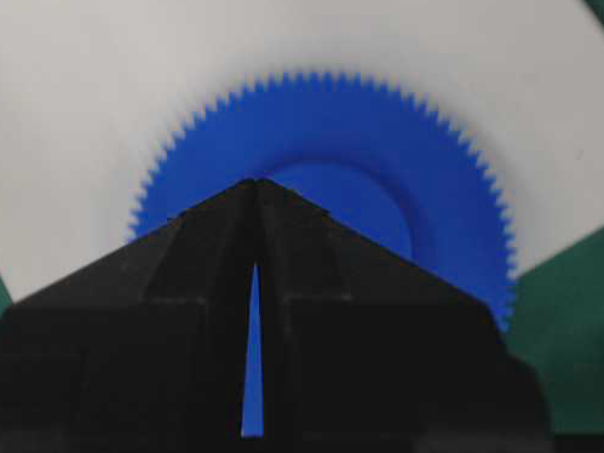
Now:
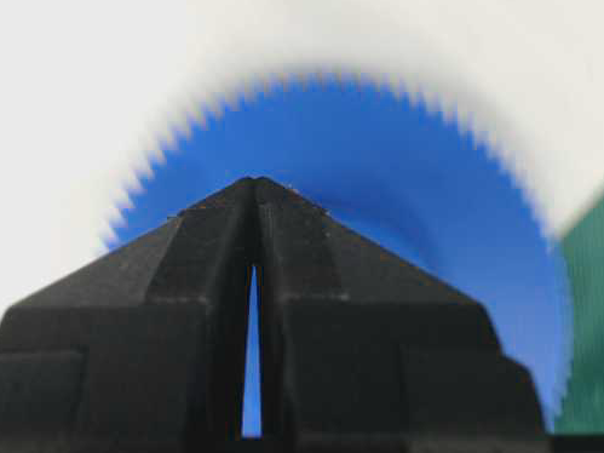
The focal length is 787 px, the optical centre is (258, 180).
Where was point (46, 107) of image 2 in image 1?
[171, 95]
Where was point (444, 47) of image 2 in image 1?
[481, 128]
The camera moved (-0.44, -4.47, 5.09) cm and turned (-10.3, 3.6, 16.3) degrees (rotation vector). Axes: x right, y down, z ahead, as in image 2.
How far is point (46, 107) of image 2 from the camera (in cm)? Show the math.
Match in image 1: (171, 95)
Lens distortion: small
Corrected for the turn = (171, 95) rotated by (10.3, -3.6, -16.3) degrees = (75, -15)
Disparity in y = -15 - 107 = -122 px
Pixels from centre = -15 - 180 = -195 px
Depth = (focal length * move down - pixels from centre * move ahead) / disparity = (787 * (-4.47) - (-195) * 5.09) / (-122) = (-3517.89 - (-992.55)) / (-122) = -2525.34 / (-122) = 20.7 cm
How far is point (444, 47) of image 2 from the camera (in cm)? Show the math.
Match in image 1: (481, 128)
Lens distortion: small
Corrected for the turn = (481, 128) rotated by (10.3, -3.6, -16.3) degrees = (392, -69)
Disparity in y = -69 - 47 = -116 px
Pixels from centre = -69 - 180 = -249 px
Depth = (focal length * move down - pixels from centre * move ahead) / disparity = (787 * (-4.47) - (-249) * 5.09) / (-116) = (-3517.89 - (-1267.41)) / (-116) = -2250.48 / (-116) = 19.4 cm
